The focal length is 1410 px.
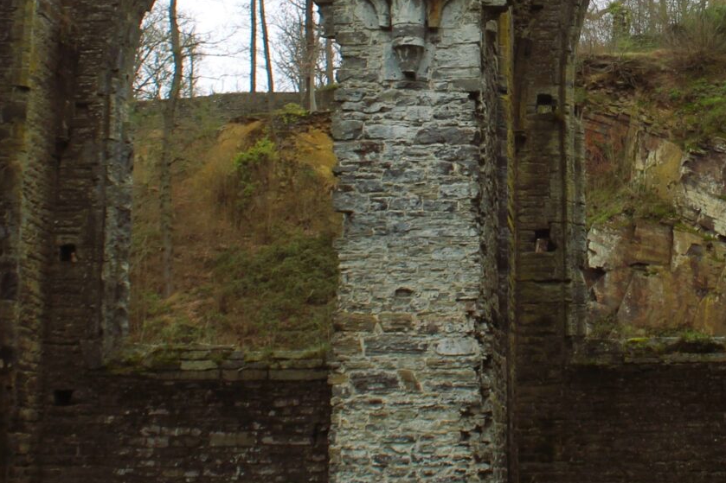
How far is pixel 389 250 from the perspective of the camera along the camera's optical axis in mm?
10460

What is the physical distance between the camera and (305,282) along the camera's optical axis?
21.7 metres

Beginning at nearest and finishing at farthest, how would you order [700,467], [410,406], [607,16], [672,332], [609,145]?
[410,406] < [700,467] < [672,332] < [609,145] < [607,16]

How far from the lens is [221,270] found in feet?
74.0

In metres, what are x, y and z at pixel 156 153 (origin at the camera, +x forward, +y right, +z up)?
(25.86, -3.66, 1.60)

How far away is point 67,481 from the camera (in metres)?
14.5

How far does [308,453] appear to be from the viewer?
14.0 meters

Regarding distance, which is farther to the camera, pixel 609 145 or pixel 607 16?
pixel 607 16

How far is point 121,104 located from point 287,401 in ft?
12.1

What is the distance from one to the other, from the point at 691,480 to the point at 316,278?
366 inches

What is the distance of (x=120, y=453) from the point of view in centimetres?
1440

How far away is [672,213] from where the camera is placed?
19542 millimetres

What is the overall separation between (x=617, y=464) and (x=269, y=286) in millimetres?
9283

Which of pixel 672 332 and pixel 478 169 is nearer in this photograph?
pixel 478 169

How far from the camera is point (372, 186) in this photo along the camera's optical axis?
10547 mm

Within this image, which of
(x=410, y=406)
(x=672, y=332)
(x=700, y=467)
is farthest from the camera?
(x=672, y=332)

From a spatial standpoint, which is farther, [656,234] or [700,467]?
[656,234]

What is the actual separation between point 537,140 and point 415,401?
4664 mm

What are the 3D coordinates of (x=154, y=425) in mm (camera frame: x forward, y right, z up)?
(14390, -2015, -1794)

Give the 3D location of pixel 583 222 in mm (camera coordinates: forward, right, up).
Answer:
(14110, 2221, 185)

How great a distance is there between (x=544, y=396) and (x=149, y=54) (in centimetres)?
1479

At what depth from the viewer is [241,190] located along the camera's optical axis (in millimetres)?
23471

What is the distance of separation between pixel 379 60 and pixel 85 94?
5435 millimetres
